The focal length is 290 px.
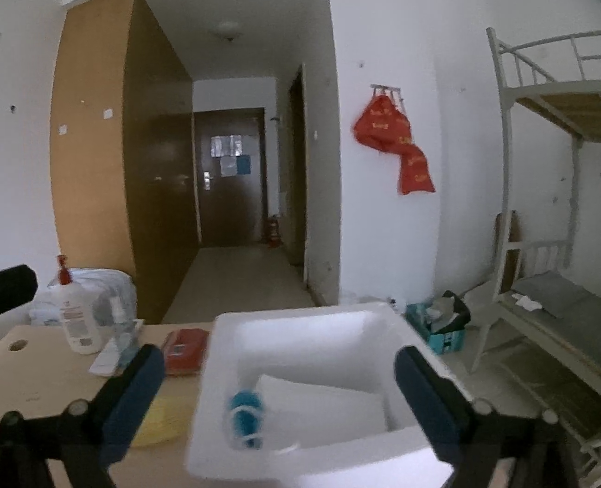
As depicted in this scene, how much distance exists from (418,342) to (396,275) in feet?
5.479

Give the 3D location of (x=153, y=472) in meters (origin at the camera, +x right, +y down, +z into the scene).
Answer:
(-0.160, 0.253, 0.207)

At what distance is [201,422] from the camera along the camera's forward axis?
0.133 meters

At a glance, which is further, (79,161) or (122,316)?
(79,161)

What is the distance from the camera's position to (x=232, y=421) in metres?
0.148

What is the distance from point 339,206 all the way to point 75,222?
1.674 meters

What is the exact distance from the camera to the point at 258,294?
8.143 feet

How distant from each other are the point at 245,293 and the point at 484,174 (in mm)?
2246

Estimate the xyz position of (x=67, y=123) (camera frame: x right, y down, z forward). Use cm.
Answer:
(-144.5, -81.3, 123.3)

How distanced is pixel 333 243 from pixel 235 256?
2.079 m

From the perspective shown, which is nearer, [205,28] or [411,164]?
[411,164]

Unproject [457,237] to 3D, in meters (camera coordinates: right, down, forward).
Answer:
(1.130, -0.062, 1.824)

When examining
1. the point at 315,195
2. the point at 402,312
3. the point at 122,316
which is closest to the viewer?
the point at 122,316

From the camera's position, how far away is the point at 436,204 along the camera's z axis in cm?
172.5

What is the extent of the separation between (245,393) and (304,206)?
251.2 centimetres

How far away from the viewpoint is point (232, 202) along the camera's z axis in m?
3.986

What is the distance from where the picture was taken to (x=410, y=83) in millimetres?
1500

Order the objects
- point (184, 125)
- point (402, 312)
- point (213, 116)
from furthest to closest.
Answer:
point (213, 116), point (184, 125), point (402, 312)

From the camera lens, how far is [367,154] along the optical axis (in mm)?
1566

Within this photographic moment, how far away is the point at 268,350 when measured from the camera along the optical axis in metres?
0.261

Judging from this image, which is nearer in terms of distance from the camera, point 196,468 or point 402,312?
point 196,468

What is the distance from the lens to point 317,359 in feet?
0.892

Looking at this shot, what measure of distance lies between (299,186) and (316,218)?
722mm
